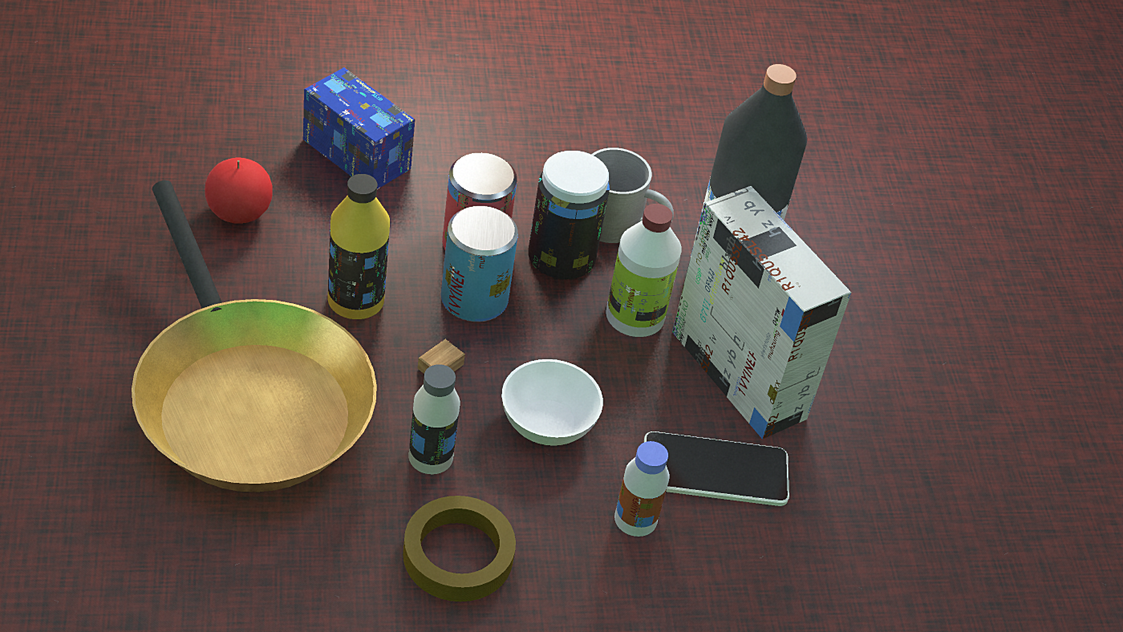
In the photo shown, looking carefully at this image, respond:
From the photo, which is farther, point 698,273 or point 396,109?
point 396,109

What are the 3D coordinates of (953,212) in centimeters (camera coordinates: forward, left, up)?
(214.4, -47.2, 12.4)

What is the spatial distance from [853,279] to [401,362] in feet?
1.769

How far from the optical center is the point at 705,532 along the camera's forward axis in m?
1.772

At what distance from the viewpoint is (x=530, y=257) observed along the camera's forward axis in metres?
1.989

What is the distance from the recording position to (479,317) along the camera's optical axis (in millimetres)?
1917

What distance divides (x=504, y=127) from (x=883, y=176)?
0.465 meters

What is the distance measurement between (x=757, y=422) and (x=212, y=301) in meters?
0.579

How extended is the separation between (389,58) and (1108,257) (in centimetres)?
90.5

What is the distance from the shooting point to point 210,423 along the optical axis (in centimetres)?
178.4

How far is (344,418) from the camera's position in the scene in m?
1.810

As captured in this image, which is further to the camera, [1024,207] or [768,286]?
[1024,207]

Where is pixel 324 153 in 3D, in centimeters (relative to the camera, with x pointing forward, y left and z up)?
(207.3, 27.6, 18.9)

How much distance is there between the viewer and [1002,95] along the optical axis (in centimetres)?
231.1

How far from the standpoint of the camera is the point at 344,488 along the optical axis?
1.754 meters

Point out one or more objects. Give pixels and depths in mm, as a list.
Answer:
- box [358, 127]: 2000 mm
- pan [249, 382]: 1826 mm

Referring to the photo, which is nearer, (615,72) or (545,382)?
(545,382)

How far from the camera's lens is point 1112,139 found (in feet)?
7.471
